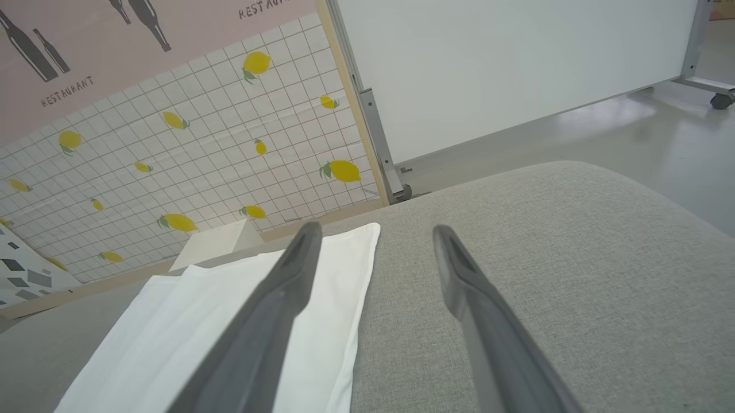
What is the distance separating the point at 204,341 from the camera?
28.5cm

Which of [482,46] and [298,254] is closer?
[298,254]

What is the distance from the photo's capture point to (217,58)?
643 millimetres

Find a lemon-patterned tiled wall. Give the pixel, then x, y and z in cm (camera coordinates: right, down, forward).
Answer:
(172, 148), at (-53.1, -15.6, 75.8)

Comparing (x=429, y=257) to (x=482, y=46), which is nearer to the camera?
(x=429, y=257)

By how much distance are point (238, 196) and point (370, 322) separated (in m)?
0.74

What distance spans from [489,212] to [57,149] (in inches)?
42.52

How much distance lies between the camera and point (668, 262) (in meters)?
0.23

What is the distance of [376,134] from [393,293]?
726mm

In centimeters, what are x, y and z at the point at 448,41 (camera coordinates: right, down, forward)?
(23.2, -47.6, 80.5)

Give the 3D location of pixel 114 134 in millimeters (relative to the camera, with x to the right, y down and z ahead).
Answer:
(-669, -190, 723)

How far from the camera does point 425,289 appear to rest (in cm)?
26.3

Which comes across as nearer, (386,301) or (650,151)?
(386,301)

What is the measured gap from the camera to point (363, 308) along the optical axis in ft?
0.87

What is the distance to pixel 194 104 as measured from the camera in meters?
0.70

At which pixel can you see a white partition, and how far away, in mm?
[517, 69], 862 mm

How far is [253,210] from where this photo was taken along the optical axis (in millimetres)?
890

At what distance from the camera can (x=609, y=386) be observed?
17.3 centimetres

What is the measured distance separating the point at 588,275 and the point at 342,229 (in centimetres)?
26.6
